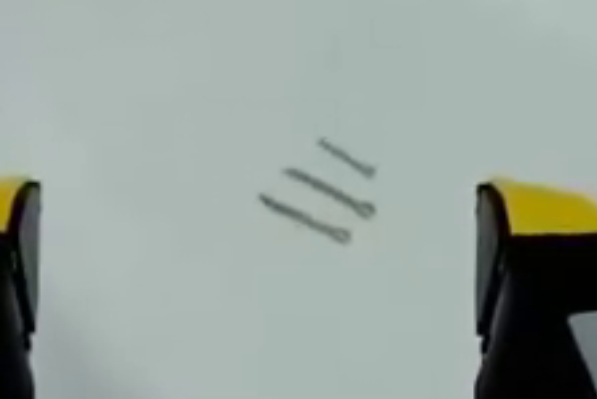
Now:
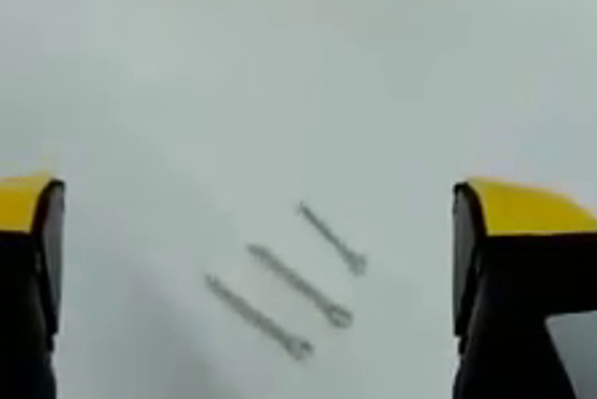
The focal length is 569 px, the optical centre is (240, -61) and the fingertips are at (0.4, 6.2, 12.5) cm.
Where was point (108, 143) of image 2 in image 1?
[159, 123]
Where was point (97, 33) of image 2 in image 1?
[133, 49]
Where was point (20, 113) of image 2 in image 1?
[75, 120]
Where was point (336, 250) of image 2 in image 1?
[353, 167]
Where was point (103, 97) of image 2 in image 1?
[147, 93]
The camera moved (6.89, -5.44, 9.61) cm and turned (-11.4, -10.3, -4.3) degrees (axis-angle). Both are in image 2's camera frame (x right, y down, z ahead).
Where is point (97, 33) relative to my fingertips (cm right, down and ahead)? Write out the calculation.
Same point in image 1: (133, 49)
Lens distortion: small
Without the rotation = (133, 49) rotated by (11.4, 10.3, 4.3) degrees = (234, -71)
Disparity in x = 234 - 97 = 137 px
Pixels from centre = 234 - 240 = -6 px
Depth = (focal length * move right - pixels from centre * move ahead) / disparity = (569 * 6.89 - (-6) * 9.61) / 137 = (3920.41 - (-57.66)) / 137 = 3978.07 / 137 = 29.0 cm
Right of the camera ~ -7.6 cm
Down from the camera ~ 5.0 cm
Offset = (right, down, depth) - fingertips = (-7.6, 5.0, 29.0) - (0.4, 6.2, 12.5) = (-8.0, -1.2, 16.5) cm
If I closed now, would that point be between the fingertips? no
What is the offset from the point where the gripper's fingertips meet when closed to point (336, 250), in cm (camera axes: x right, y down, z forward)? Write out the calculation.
Same point in image 1: (353, 167)
Lens distortion: too large to triangulate
Depth ~ 20.6 cm
Right of the camera ~ 3.9 cm
Down from the camera ~ 12.8 cm
Offset = (right, down, depth) - fingertips = (3.9, 12.8, 20.6) - (0.4, 6.2, 12.5) = (3.5, 6.6, 8.1) cm
If I closed now, would that point be between the fingertips? no
